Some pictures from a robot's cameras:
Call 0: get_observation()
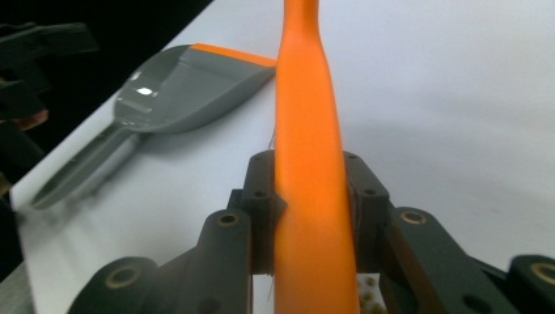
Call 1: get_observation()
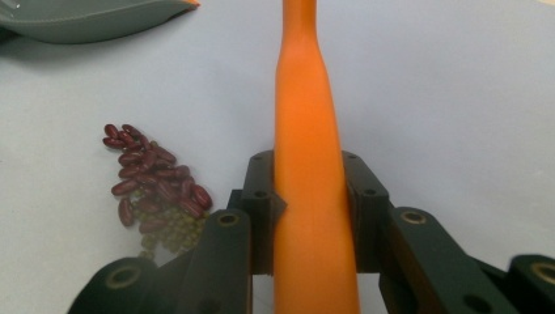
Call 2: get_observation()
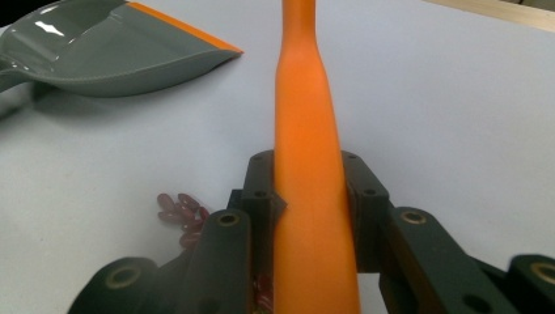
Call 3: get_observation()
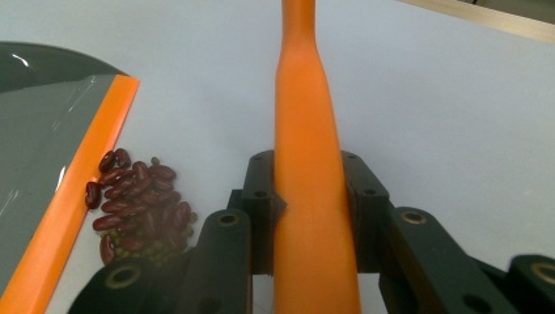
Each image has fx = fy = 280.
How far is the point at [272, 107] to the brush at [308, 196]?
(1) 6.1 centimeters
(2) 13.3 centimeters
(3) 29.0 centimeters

(2) 13.3 centimeters

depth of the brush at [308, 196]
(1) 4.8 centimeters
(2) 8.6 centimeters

(2) 8.6 centimeters

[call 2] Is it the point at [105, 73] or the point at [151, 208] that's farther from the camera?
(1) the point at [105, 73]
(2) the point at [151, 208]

(1) the point at [105, 73]

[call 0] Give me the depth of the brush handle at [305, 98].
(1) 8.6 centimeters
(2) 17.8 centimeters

(1) 8.6 centimeters

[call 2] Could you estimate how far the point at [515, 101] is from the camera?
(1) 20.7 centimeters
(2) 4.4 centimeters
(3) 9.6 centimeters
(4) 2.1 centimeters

(1) 20.7 centimeters

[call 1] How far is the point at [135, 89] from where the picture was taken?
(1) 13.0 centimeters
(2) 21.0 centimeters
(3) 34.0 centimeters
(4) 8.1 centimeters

(2) 21.0 centimeters

